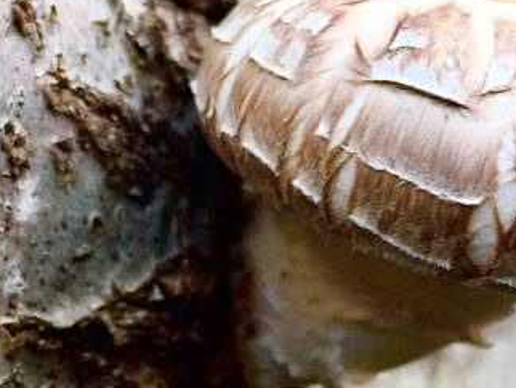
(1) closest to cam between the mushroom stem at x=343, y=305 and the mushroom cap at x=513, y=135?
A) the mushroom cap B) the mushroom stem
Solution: A
